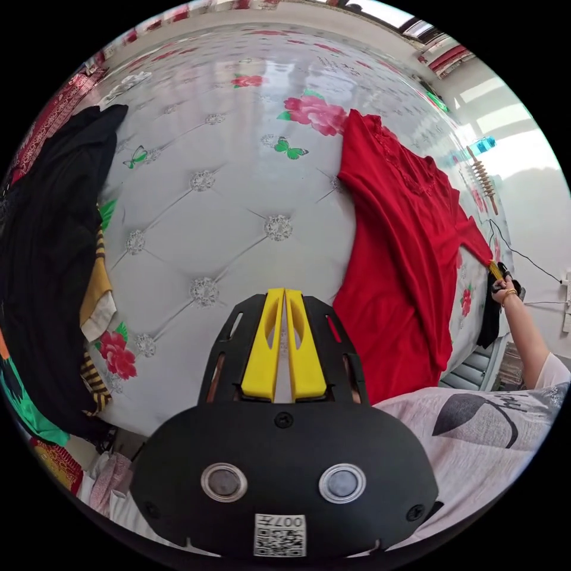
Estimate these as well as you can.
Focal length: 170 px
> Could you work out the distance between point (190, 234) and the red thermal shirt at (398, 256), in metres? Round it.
0.32 m or so.
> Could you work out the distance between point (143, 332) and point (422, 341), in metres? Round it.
0.50 m or so.
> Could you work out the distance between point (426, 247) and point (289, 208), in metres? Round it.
0.28 m or so.
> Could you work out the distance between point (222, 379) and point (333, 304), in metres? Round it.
0.20 m or so.
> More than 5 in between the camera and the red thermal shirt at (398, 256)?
Yes
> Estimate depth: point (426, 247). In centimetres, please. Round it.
Estimated at 26 cm.
